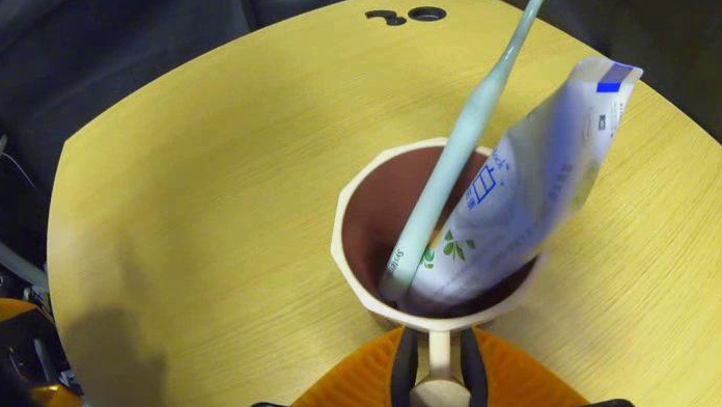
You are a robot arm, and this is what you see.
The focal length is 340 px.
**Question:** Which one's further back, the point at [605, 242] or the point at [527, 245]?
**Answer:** the point at [605, 242]

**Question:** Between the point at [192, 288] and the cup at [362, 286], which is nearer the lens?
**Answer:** the cup at [362, 286]

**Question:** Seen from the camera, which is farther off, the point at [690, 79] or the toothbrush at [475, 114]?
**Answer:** the point at [690, 79]

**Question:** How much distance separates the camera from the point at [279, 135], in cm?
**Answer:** 30.0 cm

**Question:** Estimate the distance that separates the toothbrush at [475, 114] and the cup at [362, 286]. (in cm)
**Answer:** 7.8 cm

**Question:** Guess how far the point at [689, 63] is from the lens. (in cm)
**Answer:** 17.3 cm

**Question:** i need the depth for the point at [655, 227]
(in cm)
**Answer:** 17.0 cm

